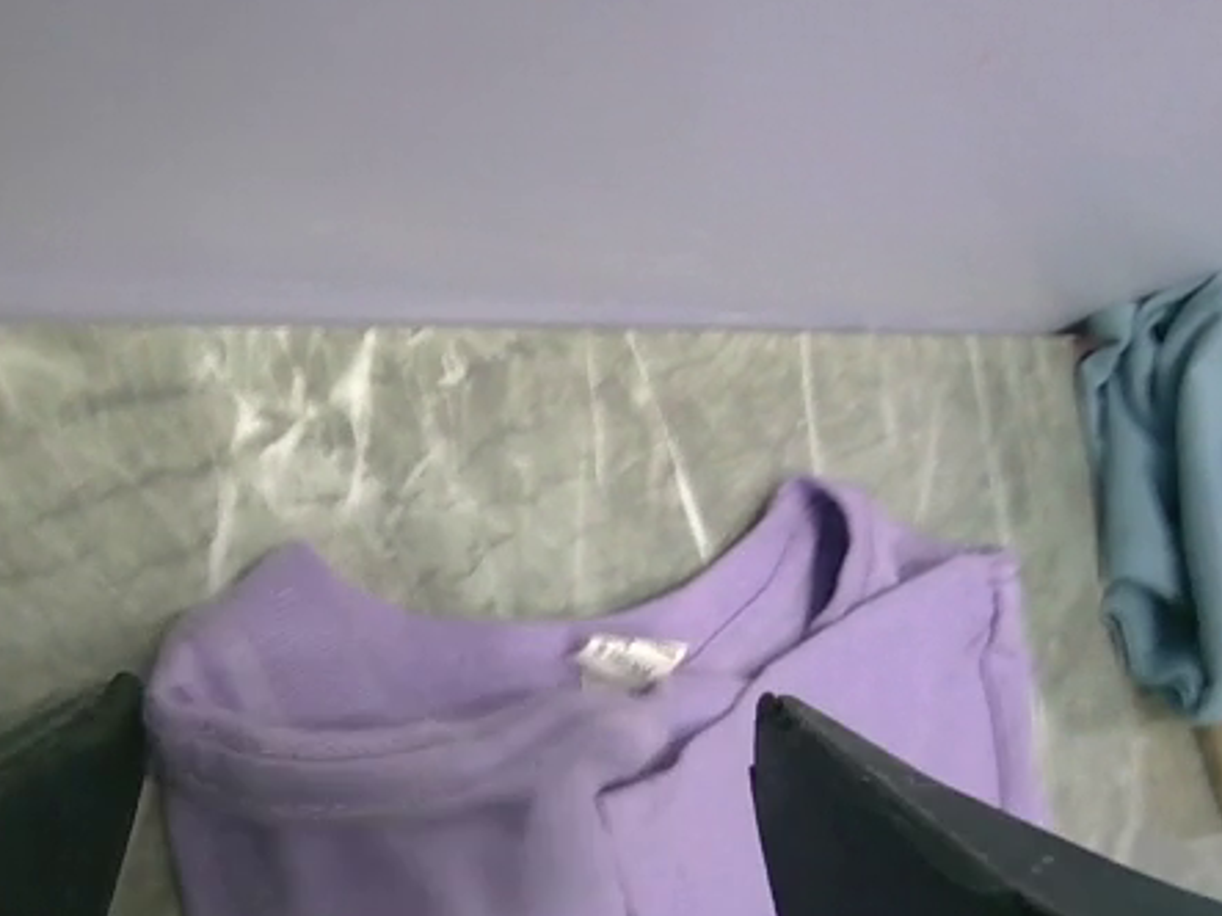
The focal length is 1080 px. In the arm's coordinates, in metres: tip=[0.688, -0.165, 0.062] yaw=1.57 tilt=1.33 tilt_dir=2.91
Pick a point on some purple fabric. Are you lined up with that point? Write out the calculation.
Purple fabric: at (475, 878)
Spot straight below the gripper: (345, 737)
Error right in the image ≈ 0.028 m
Error up in the image ≈ -0.019 m
Image right, in the arm's axes = (cos(yaw), sin(yaw)) = (cos(1.57), sin(1.57)) = (0.001, 1.000)
Image up, in the arm's axes = (-sin(yaw), cos(yaw)) = (-1.000, 0.001)
Move = error right × image right + error up × image up = 0.028 × (0.001, 1.000) + (-0.019) × (-1.000, 0.001) = (0.019, 0.028) m
Target = tip + move = (0.688, -0.165) + (0.019, 0.028) = (0.707, -0.137) m
Distance to move = √(0.019² + 0.028²) = 0.034 m
Lined up (within 0.02 m)? 0.034 ≥ 0.02, so no
